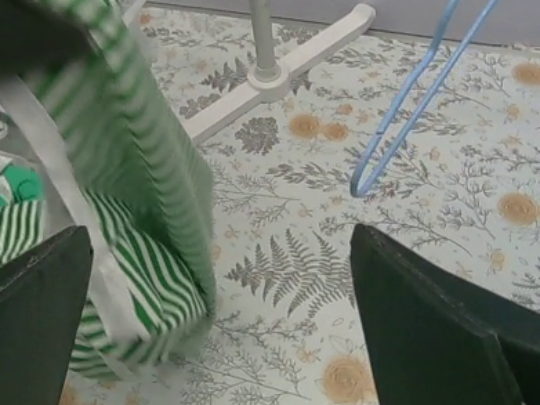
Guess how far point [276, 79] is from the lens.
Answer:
About 71.1cm
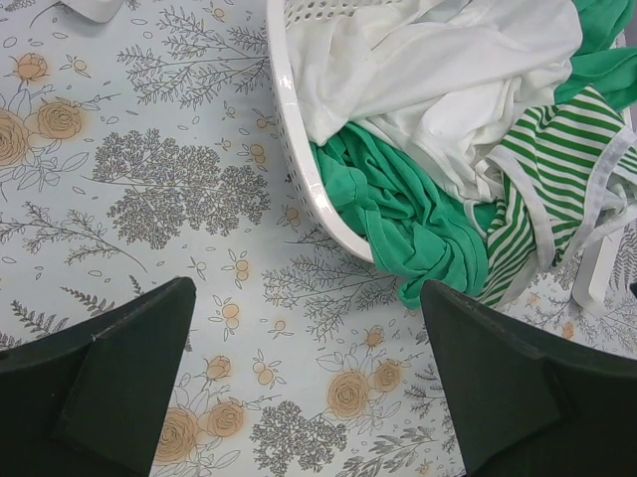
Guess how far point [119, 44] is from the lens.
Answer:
About 29.0cm
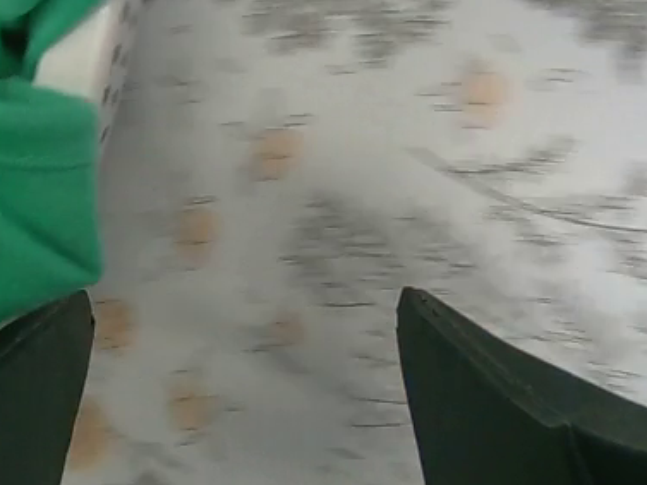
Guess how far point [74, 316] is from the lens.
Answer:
About 13.2cm
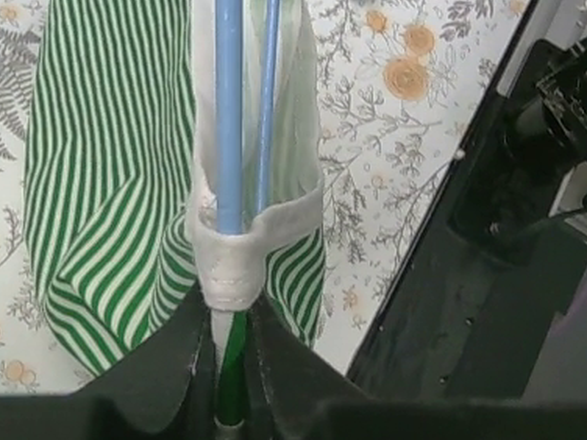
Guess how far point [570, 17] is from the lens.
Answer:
About 57.7cm
